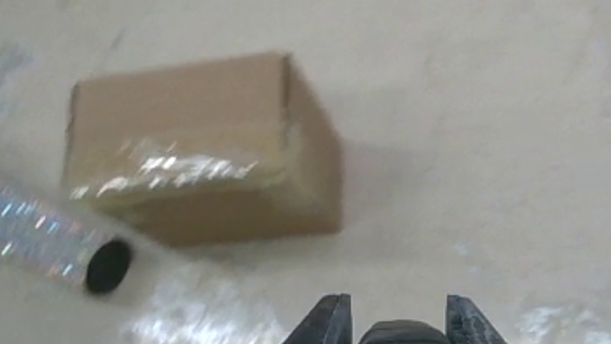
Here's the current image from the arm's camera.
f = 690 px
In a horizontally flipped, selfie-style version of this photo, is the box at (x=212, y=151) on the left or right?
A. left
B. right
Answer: B.
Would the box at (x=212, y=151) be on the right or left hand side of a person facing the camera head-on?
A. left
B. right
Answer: B.
